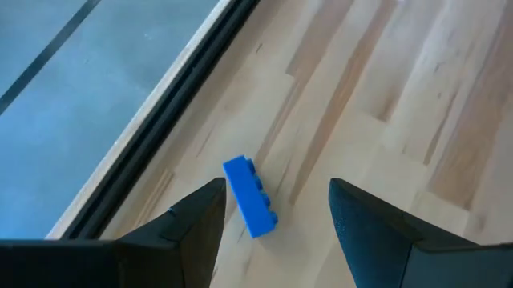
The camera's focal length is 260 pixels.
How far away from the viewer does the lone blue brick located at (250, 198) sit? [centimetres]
Looks like 20.6 cm.

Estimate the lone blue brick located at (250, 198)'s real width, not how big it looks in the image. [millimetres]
Around 22 mm, I'd say.

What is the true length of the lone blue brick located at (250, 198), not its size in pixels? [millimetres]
Approximately 64 mm.

